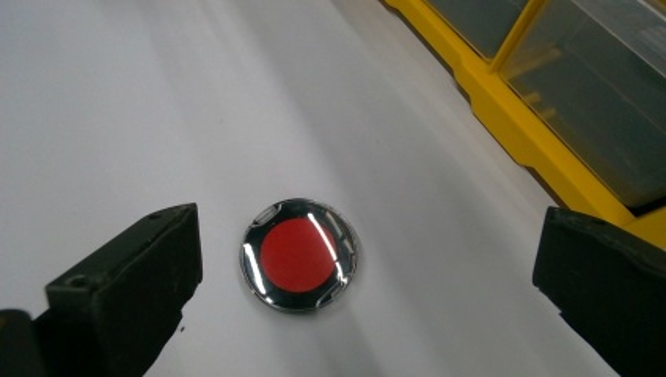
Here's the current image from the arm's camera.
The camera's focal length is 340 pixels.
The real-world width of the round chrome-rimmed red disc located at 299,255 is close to 6.2cm.
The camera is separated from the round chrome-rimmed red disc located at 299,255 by 18.1cm.
